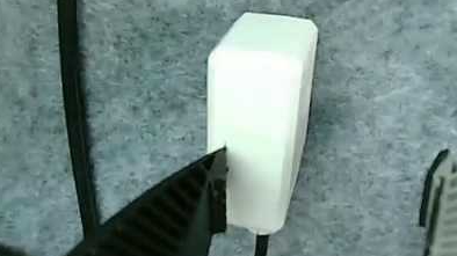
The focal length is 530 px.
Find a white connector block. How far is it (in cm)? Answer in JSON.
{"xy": [260, 116], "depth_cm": 12.0}
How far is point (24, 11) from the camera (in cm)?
13.6
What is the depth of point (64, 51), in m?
0.138
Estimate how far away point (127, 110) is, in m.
0.144
